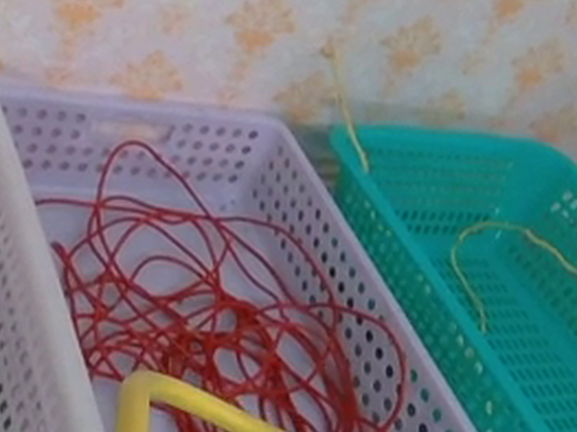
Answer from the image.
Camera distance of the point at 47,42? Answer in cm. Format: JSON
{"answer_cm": 57.9}
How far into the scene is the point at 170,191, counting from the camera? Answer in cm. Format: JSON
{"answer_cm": 69.4}
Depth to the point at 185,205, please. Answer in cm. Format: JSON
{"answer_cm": 70.0}
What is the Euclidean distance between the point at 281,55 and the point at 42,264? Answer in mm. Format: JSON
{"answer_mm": 306}
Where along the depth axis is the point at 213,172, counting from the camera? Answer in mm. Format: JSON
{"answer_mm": 710}
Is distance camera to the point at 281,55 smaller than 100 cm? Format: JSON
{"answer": true}
